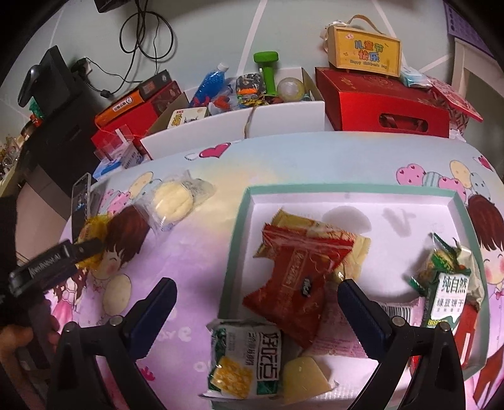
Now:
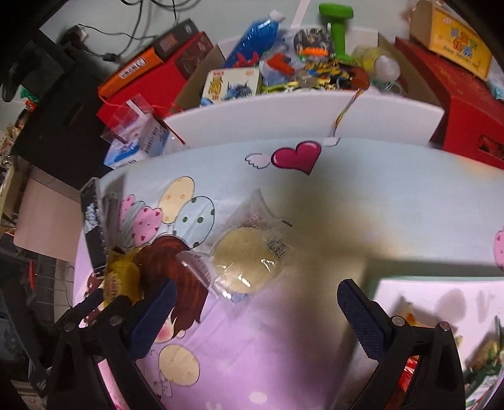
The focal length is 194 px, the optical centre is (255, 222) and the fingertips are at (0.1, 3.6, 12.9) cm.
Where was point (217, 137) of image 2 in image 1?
[172, 151]
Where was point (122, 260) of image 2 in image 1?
[96, 219]
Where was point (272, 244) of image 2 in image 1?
[190, 190]
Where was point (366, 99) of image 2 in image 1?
[262, 108]
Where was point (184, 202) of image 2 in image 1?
[144, 185]
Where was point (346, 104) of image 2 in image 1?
[248, 115]
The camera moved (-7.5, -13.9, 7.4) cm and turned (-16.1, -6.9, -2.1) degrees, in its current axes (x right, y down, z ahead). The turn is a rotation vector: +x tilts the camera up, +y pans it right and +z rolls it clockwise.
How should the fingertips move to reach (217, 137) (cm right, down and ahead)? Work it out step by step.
In image 1: (172, 151)
Lens distortion: too large to triangulate
Depth ≈ 27.3 cm
Right of the camera ≈ -5.8 cm
Down from the camera ≈ -13.1 cm
Offset = (right, down, depth) - fingertips = (-5.8, -13.1, 27.3) - (0.1, 3.6, 12.9) = (-5.9, -16.7, 14.4) cm
If I closed now, would that point be between the fingertips? no
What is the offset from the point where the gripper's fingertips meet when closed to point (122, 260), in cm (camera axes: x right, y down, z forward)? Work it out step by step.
In image 1: (96, 219)
Lens distortion: too large to triangulate
Depth ≈ 19.9 cm
Right of the camera ≈ -16.7 cm
Down from the camera ≈ 4.8 cm
Offset = (right, down, depth) - fingertips = (-16.7, 4.8, 19.9) - (0.1, 3.6, 12.9) = (-16.8, 1.2, 7.0) cm
If I closed now, would that point be between the fingertips? no
